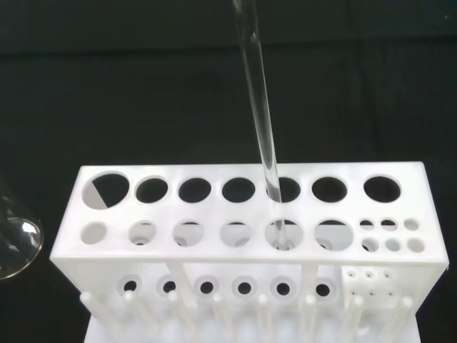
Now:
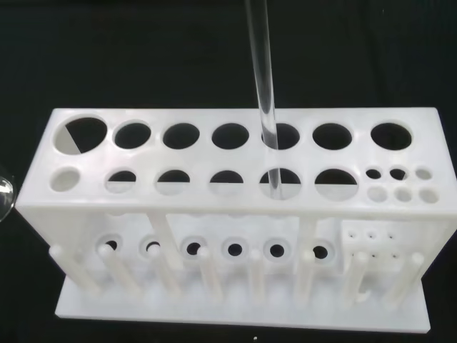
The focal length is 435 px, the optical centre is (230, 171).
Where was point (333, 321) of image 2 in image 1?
out of view
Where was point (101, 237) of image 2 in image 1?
[122, 278]
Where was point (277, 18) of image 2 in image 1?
[279, 65]
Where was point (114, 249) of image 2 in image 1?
[134, 289]
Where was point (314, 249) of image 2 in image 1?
[317, 288]
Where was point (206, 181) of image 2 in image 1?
[217, 232]
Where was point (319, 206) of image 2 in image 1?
[318, 255]
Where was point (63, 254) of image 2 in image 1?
[92, 299]
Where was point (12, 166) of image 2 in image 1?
[39, 210]
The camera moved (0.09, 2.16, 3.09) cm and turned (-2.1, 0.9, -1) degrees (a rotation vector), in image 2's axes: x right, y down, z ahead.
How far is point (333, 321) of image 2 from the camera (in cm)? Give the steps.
Match in image 1: out of view, so can't triangulate
Depth ≈ 26.5 cm
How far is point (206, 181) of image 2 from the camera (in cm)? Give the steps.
Match in image 1: (217, 232)
Lens distortion: small
Corrected for the turn = (217, 232) rotated by (2.1, -0.9, 1) degrees = (209, 216)
Shift in y = 216 − 181 = 35 px
Pixels from centre = 216 − 171 = 45 px
Depth = (focal length × move down − pixels from centre × move ahead) / shift = (435 × 2.16 − 45 × 3.09) / 35 = (939.6 − 139.05) / 35 = 800.55 / 35 = 22.9 cm
